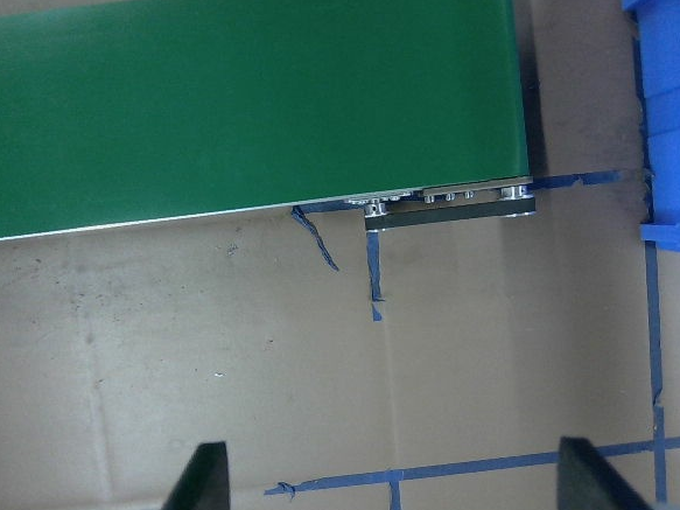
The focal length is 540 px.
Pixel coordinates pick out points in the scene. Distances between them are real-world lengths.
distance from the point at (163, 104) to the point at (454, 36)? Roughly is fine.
Approx. 206 mm
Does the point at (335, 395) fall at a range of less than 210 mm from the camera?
No
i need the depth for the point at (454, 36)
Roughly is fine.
Approx. 376 mm
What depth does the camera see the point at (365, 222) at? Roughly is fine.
Approx. 413 mm
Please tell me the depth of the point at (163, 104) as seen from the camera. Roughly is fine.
Approx. 376 mm
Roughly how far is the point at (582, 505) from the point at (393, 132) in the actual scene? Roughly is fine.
Approx. 290 mm
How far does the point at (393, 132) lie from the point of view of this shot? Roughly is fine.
Approx. 378 mm
